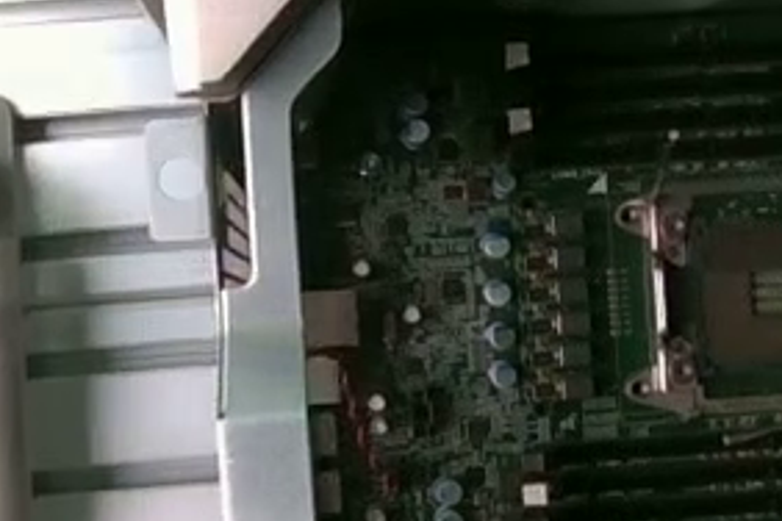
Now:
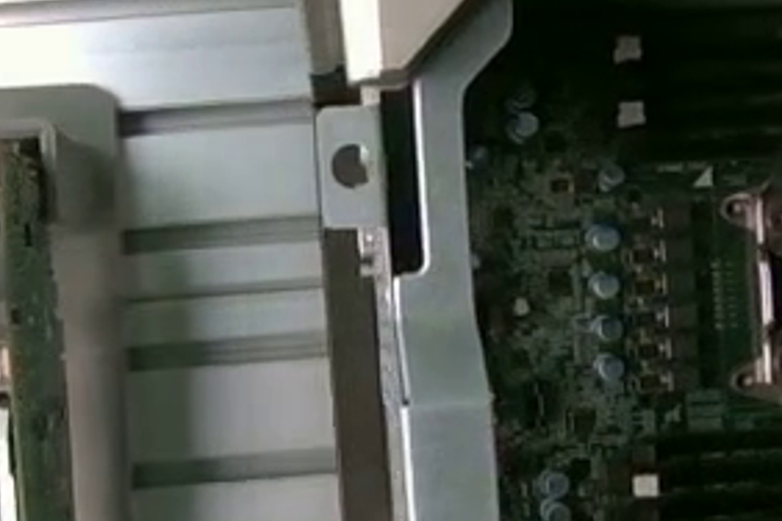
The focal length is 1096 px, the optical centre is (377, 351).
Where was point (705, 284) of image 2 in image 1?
[599, 291]
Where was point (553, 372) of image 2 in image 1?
[447, 380]
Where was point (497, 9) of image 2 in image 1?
[325, 20]
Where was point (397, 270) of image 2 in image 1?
[225, 282]
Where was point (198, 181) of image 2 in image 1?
[98, 188]
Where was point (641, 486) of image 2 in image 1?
[530, 494]
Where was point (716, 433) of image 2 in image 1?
[612, 441]
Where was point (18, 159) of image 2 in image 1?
out of view
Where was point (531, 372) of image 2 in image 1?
[425, 380]
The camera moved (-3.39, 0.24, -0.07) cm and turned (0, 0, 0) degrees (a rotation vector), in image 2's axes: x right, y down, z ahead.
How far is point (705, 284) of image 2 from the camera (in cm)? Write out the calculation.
Same point in image 1: (599, 291)
Lens distortion: small
With the camera's turn undone = (599, 291) rotated by (0, 0, 0) degrees = (599, 291)
Shift in x = 599 - 705 = -106 px
Pixels from centre = 599 - 377 = 222 px
Depth = (focal length * move right - pixels from centre * move ahead) / shift = (1096 * (-3.39) - 222 * (-0.07)) / (-106) = (-3715.44 - (-15.54)) / (-106) = -3699.9 / (-106) = 34.9 cm
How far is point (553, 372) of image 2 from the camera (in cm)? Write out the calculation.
Same point in image 1: (447, 380)
Lens distortion: small
With the camera's turn undone = (447, 380) rotated by (0, 0, 0) degrees = (447, 380)
Shift in x = 447 - 553 = -106 px
Pixels from centre = 447 - 377 = 70 px
Depth = (focal length * move right - pixels from centre * move ahead) / shift = (1096 * (-3.39) - 70 * (-0.07)) / (-106) = (-3715.44 - (-4.9)) / (-106) = -3710.54 / (-106) = 35.0 cm
